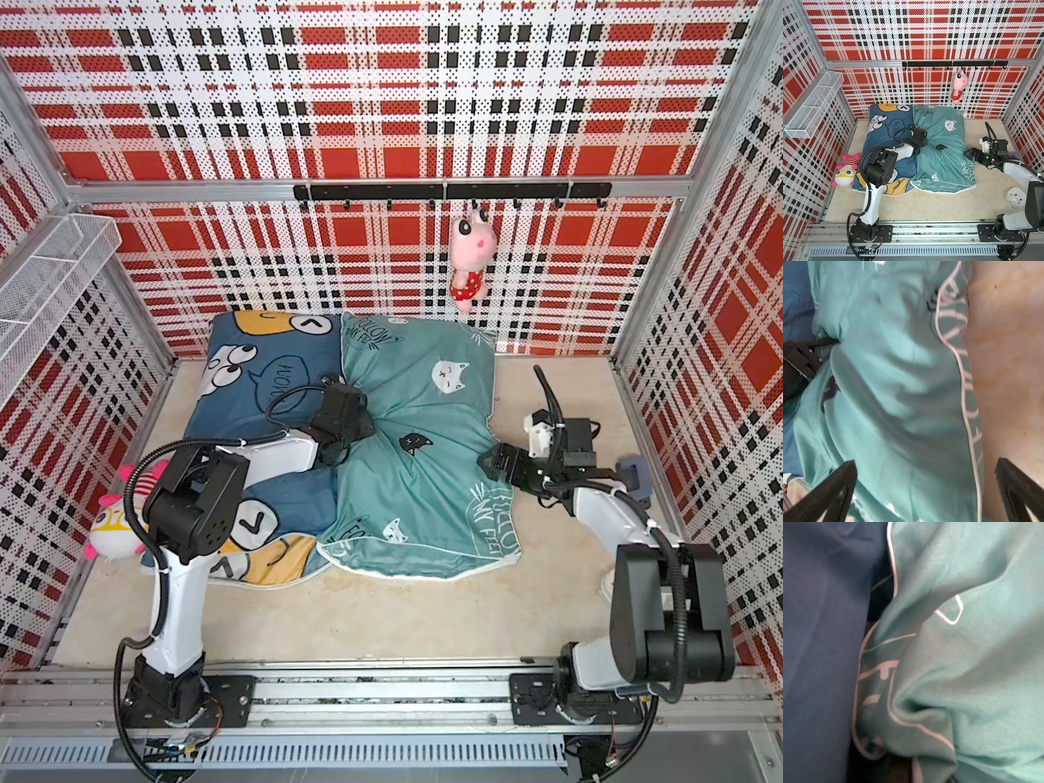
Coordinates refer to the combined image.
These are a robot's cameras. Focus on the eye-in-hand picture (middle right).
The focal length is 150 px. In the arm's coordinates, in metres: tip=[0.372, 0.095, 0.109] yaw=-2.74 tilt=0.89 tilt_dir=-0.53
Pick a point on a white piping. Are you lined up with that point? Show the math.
White piping: pixel (964, 387)
Where the gripper would land if lowered straight down: (972, 451)
Error right in the picture ≈ 0.021 m (measured in the arm's xy plane; from this camera angle, the point appears left of the landing spot)
Error up in the picture ≈ 0.056 m
Picture right, in the arm's axes = (cos(yaw), sin(yaw)) = (cos(-2.74), sin(-2.74)) = (-0.920, -0.391)
Picture up, in the arm's axes = (-sin(yaw), cos(yaw)) = (0.391, -0.920)
Move = error right × picture right + error up × picture up = 0.021 × (-0.920, -0.391) + 0.056 × (0.391, -0.920) = (0.003, -0.060) m
Goal = tip + move = (0.372, 0.095) + (0.003, -0.060) = (0.375, 0.035) m
Length of the move = √(0.003² + (-0.060)²) = 0.060 m
Lined up (within 0.02 m)? 0.060 ≥ 0.02, so no
